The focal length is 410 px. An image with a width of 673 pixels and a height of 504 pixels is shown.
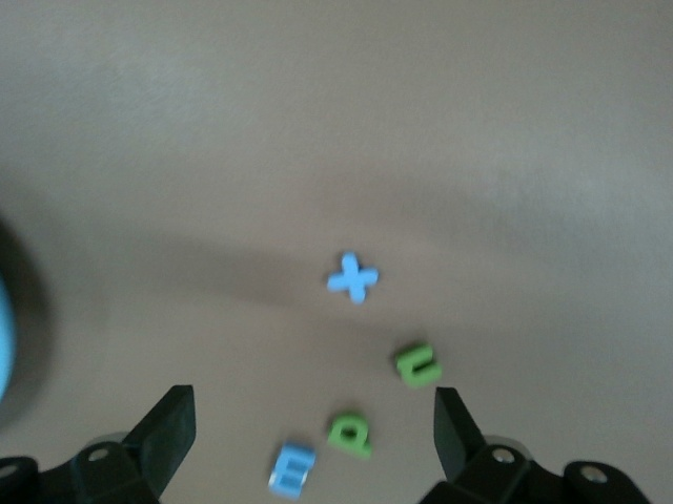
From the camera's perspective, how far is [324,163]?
0.768 ft

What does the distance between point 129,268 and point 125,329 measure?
41 mm

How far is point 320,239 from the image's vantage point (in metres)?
0.245

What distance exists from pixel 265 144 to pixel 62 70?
0.116 metres

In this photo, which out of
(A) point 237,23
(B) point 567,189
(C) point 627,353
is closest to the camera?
(A) point 237,23

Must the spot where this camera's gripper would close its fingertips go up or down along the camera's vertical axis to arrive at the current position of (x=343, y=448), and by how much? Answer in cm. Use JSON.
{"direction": "down", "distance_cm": 7.2}

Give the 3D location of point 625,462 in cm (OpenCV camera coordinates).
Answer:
(20.3, 14.7, 28.7)

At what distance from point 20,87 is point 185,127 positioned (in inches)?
3.59

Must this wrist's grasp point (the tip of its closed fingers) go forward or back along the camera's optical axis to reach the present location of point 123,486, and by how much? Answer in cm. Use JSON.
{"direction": "back", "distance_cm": 7.8}

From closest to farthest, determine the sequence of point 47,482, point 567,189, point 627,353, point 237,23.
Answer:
point 47,482
point 237,23
point 567,189
point 627,353

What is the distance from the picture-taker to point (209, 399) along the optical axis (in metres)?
0.271

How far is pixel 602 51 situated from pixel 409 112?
109 millimetres

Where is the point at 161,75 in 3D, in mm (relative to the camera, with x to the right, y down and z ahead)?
(-98, -100, 222)

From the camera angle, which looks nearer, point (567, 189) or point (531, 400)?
point (567, 189)

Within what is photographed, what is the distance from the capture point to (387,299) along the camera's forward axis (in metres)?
0.255

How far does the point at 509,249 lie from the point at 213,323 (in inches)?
7.46

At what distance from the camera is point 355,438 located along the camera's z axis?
26.9 cm

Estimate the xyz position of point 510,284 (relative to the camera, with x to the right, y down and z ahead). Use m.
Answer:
(0.107, 0.017, 0.254)

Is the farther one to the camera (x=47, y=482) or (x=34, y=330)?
(x=34, y=330)

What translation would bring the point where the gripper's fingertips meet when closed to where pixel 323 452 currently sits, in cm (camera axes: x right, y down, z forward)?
(-0.1, 7.4, 11.8)

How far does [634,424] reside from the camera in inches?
11.03

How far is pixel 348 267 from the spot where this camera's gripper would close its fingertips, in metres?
0.097

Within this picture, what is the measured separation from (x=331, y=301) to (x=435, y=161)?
4.13 inches

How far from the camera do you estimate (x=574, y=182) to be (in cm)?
23.9

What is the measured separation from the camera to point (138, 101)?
0.225 metres

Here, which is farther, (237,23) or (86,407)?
(86,407)

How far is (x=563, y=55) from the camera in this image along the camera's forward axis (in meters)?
0.221
